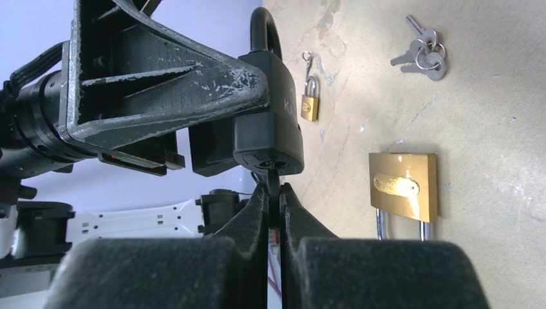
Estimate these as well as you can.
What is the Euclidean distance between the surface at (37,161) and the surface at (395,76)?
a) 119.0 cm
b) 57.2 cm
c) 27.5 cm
c
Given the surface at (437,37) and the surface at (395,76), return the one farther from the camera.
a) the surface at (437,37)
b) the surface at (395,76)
b
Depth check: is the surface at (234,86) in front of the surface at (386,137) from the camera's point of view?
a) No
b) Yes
b
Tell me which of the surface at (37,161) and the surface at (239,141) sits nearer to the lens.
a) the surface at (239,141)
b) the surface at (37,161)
a
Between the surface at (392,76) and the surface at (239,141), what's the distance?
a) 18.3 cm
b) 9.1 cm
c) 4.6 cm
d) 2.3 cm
a
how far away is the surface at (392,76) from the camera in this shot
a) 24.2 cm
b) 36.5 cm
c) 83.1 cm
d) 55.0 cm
a
